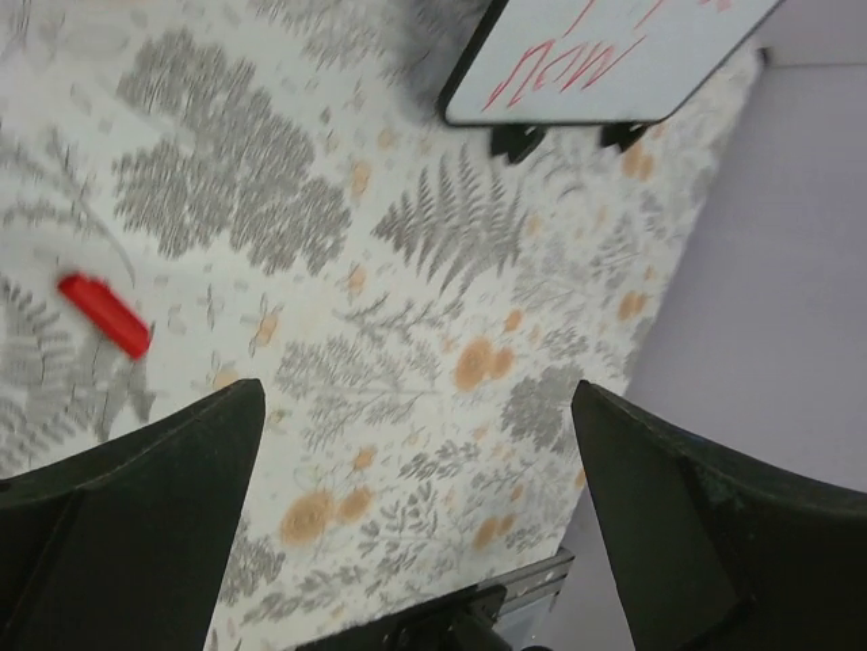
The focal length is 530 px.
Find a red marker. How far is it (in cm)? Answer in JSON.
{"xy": [91, 294], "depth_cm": 20.9}
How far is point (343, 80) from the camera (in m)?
0.265
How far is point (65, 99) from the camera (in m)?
0.189
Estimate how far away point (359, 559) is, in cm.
40.9
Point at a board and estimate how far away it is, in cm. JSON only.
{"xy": [552, 61], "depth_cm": 29.7}
